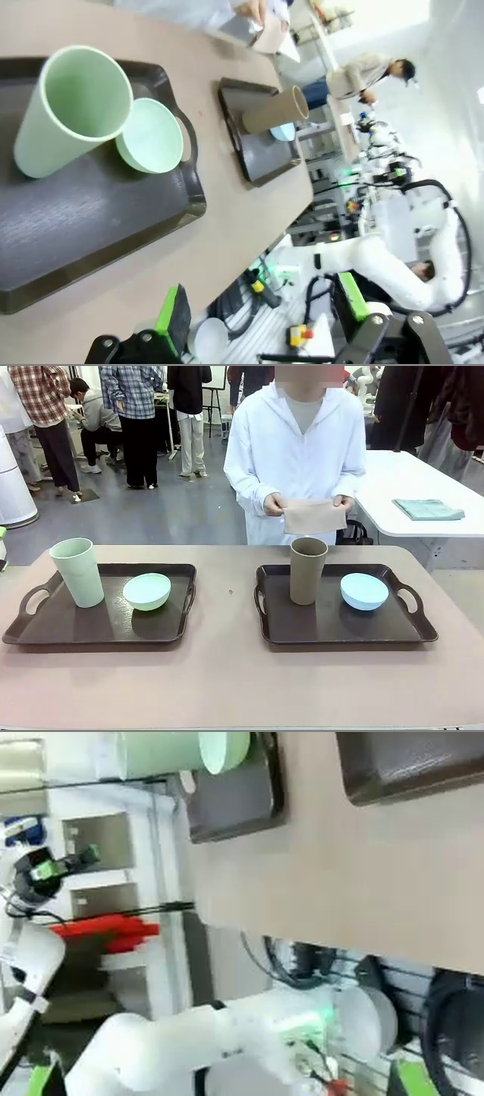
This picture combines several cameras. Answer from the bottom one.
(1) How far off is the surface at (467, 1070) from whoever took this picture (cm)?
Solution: 71.5 cm
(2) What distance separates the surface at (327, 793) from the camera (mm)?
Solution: 673 mm
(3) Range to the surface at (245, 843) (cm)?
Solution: 92.7 cm
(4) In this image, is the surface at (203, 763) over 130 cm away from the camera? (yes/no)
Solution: no
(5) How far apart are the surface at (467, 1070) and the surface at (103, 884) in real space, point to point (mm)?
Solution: 4037 mm
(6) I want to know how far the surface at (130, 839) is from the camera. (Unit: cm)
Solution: 453.9 cm
